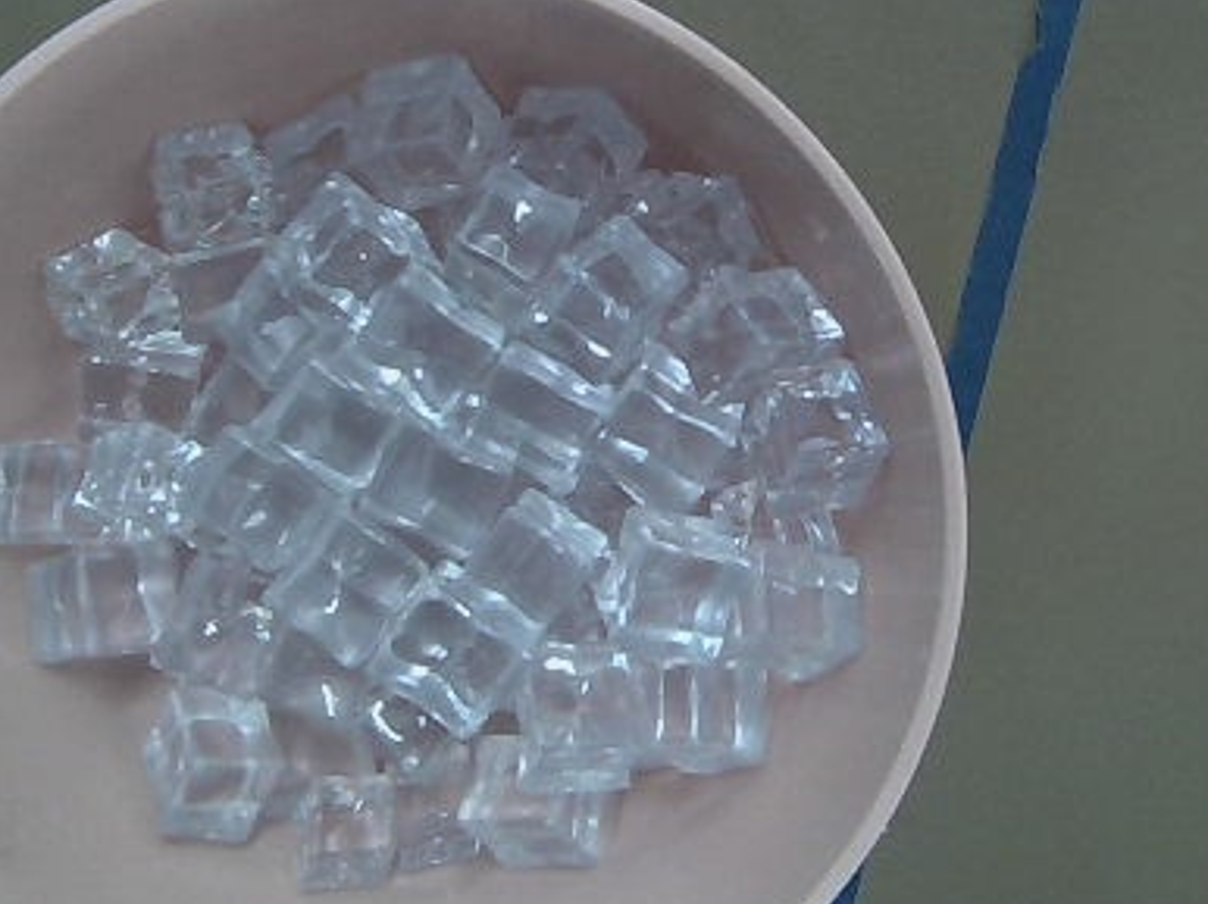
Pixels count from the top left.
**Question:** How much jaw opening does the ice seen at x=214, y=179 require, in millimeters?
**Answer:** 23 mm

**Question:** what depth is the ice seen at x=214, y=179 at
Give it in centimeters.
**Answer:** 29.6 cm

